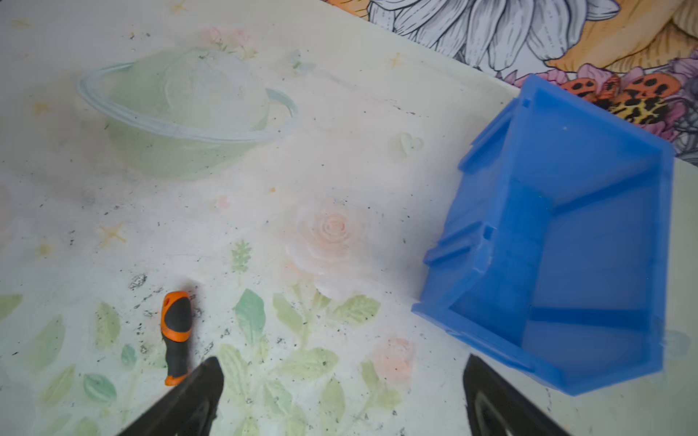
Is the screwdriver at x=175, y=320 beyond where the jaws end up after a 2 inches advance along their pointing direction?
Yes
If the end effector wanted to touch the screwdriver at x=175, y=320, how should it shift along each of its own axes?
It's 6.2 inches left, 3.6 inches down and 4.3 inches forward.
